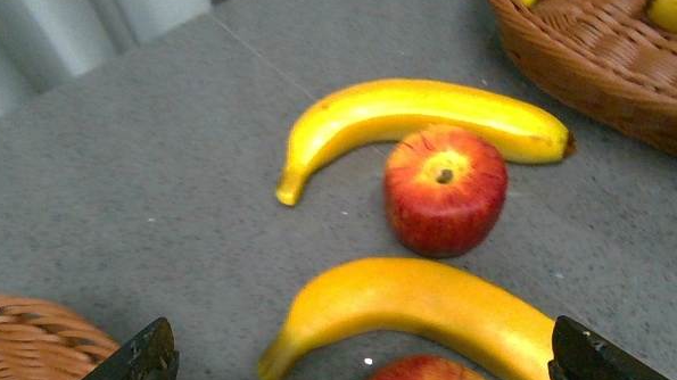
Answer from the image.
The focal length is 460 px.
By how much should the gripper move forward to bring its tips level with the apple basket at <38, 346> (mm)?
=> 76 mm
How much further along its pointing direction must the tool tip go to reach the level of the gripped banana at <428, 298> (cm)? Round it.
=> 10 cm
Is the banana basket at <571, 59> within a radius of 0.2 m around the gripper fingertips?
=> No
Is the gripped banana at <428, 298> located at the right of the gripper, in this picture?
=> Yes
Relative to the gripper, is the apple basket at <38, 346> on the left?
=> Yes
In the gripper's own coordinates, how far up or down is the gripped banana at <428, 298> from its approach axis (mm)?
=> Down: 73 mm
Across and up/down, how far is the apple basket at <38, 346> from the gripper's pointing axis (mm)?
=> Left: 136 mm / down: 82 mm
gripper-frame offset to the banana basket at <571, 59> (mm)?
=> Right: 149 mm / up: 21 mm / forward: 211 mm
